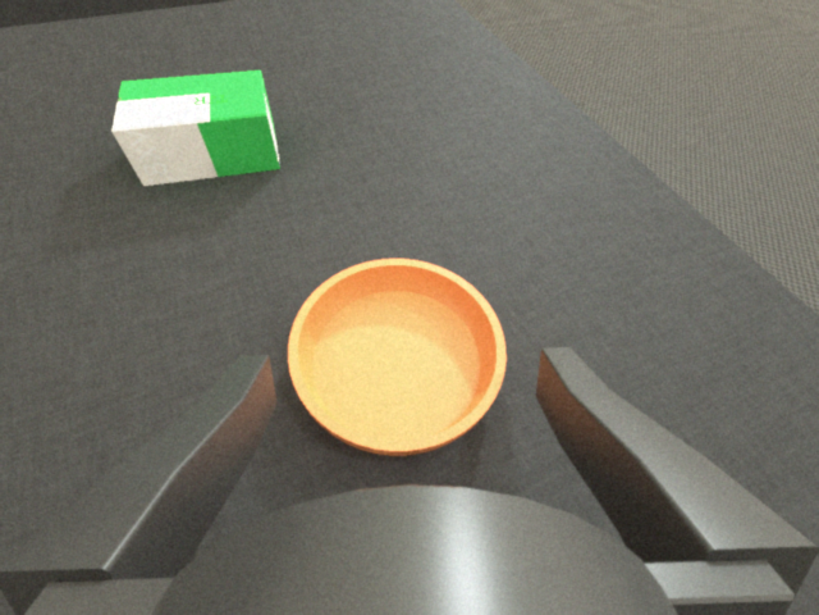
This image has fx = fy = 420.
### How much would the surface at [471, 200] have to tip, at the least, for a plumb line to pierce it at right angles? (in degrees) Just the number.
0

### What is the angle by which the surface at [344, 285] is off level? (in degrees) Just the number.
82

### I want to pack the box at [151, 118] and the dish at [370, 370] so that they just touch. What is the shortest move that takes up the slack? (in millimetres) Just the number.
92

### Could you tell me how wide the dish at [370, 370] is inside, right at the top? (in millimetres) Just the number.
71

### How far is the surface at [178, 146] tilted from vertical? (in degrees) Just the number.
0

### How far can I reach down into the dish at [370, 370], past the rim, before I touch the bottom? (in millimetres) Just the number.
13

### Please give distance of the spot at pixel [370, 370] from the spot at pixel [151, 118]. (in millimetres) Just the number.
156

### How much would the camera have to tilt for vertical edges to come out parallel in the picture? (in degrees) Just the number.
56

